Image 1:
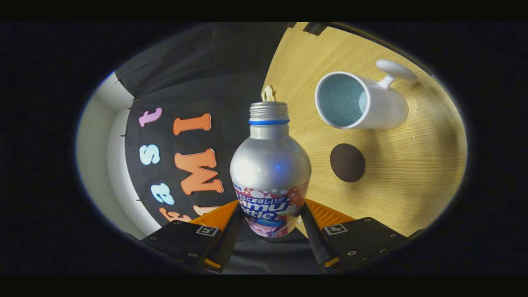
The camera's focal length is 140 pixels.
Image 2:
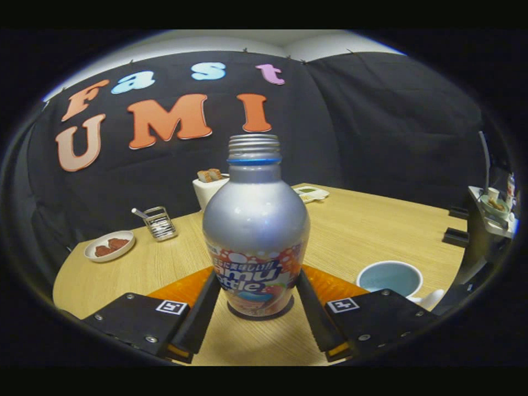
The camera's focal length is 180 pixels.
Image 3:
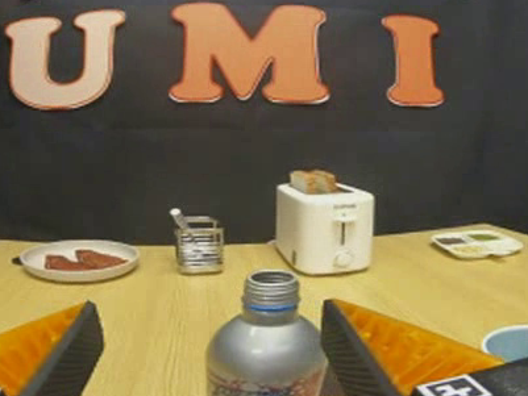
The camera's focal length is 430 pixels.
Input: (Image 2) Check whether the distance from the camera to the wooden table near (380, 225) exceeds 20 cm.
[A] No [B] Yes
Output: B
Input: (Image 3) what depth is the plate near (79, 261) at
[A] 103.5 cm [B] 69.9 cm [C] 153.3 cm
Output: B
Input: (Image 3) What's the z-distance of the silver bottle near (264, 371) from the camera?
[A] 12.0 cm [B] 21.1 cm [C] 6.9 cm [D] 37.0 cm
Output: B
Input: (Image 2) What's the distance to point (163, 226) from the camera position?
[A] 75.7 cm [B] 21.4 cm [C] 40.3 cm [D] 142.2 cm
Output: C
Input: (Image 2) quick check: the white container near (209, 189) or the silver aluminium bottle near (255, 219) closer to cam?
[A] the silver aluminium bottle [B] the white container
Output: A
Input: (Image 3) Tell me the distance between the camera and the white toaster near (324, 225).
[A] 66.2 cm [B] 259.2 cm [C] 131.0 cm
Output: A
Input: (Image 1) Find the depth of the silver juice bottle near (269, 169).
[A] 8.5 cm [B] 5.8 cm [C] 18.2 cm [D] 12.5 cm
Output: A
